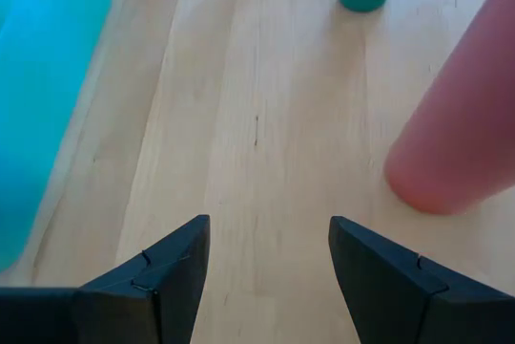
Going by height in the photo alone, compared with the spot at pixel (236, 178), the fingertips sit lower.
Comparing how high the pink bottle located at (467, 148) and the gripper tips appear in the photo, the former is higher.
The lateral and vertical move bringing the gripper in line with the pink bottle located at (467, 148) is 6.9 centimeters right and 2.8 centimeters up.
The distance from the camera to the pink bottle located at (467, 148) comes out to 10.7 centimeters.
